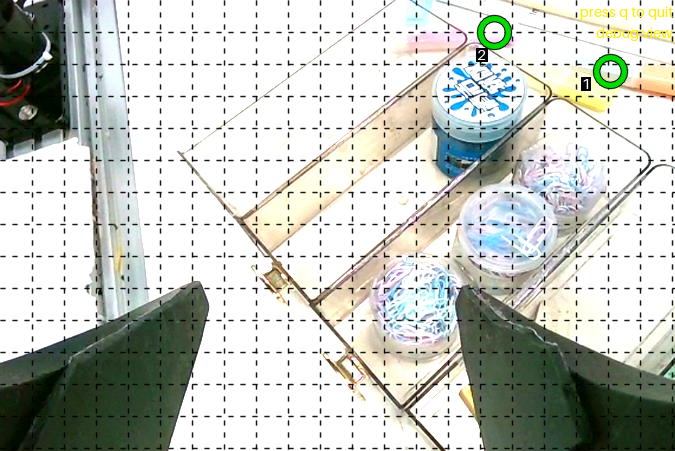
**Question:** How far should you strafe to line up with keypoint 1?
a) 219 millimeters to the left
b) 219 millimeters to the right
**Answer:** b

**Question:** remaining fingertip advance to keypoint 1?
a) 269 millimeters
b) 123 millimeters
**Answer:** a

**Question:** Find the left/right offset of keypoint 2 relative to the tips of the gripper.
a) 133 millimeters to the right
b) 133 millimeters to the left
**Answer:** a

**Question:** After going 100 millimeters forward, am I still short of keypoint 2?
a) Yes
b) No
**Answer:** a

